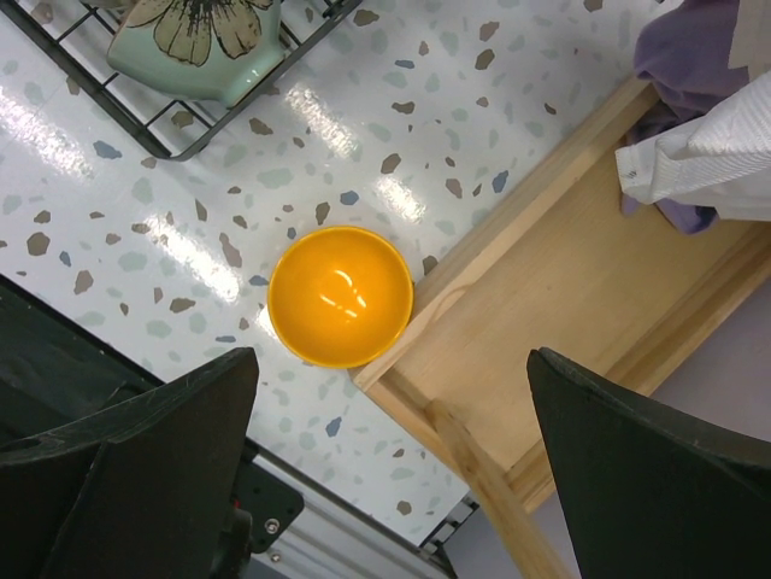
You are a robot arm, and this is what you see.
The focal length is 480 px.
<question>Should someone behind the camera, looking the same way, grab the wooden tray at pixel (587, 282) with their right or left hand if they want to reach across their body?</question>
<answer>left</answer>
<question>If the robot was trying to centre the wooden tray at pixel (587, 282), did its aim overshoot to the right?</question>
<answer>no</answer>
